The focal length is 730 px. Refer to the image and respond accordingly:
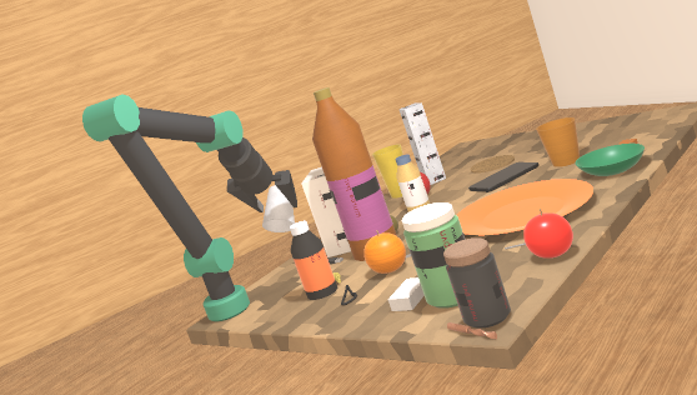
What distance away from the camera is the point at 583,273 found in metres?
1.030

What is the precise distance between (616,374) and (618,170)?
0.826 meters

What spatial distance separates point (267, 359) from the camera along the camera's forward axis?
2698 mm

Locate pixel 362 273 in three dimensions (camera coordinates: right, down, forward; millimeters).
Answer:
(24, 129, 1259)

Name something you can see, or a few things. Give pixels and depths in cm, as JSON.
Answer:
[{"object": "coaster", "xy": [492, 164], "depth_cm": 164.3}, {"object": "bottle", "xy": [311, 263], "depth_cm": 119.3}, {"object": "box", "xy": [406, 295], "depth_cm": 105.1}]

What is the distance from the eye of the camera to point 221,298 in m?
1.261

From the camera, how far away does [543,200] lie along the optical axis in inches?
51.11

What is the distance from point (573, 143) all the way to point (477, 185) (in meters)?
0.203

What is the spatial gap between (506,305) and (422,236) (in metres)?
0.140

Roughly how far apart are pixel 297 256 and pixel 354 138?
0.760 ft

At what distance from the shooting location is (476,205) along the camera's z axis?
53.61 inches

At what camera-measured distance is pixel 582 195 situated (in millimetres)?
1229

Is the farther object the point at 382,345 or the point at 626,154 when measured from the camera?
the point at 626,154

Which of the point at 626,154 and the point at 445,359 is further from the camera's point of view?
the point at 626,154

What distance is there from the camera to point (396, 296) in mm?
1058

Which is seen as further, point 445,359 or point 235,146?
point 235,146

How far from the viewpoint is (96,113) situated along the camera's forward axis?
1.085 m

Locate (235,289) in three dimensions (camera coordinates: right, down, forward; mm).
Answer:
(-199, 161, 1285)
